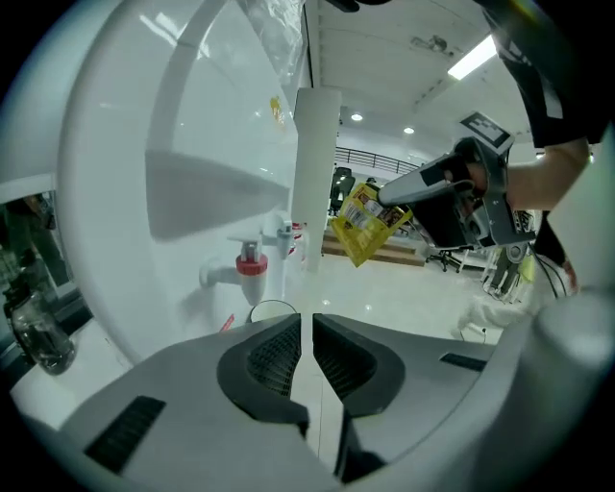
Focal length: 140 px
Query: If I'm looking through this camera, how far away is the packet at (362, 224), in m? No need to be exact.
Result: 0.2 m
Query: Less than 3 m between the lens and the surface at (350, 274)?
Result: yes
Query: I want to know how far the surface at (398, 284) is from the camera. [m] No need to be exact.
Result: 1.6 m
